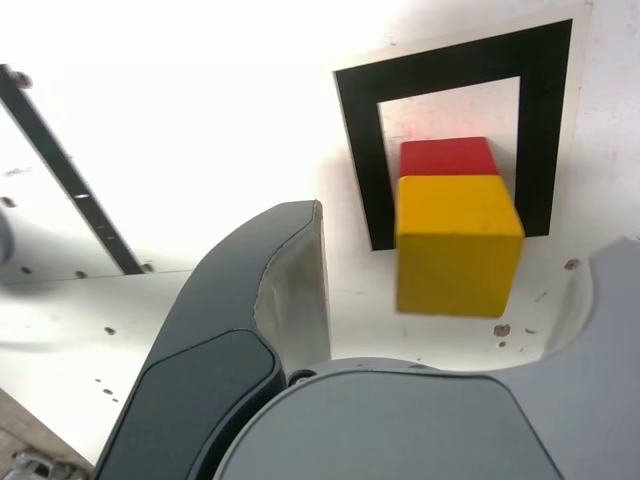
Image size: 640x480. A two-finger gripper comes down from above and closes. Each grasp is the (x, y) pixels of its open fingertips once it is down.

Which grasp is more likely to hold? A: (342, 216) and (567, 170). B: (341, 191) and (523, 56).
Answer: A

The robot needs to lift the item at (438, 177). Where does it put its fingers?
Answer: [[370, 225], [527, 234]]

